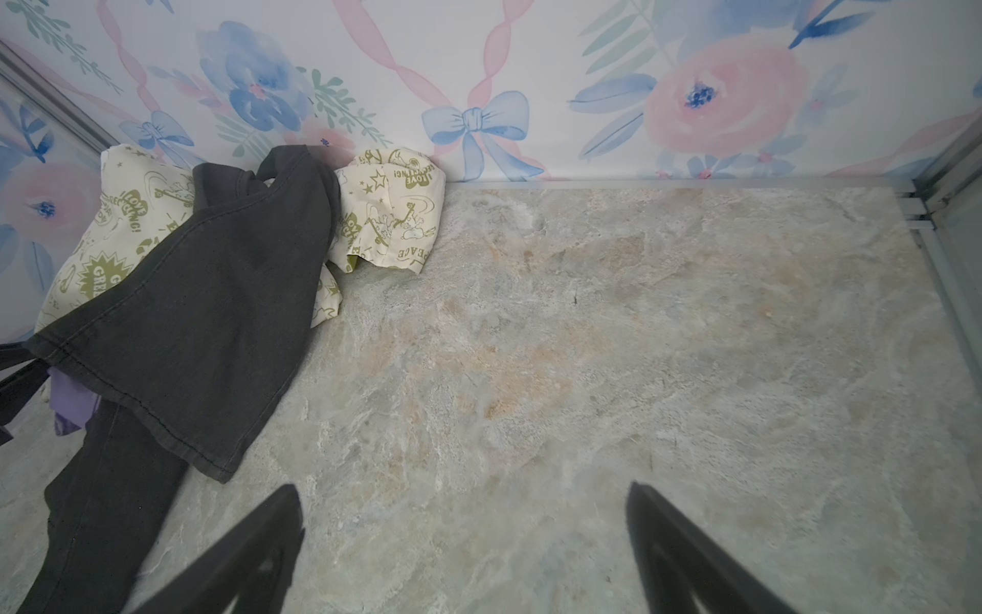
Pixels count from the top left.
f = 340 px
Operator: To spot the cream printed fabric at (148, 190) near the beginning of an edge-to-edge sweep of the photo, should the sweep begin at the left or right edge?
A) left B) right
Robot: A) left
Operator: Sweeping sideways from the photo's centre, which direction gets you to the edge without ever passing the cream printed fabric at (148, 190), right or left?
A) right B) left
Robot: A) right
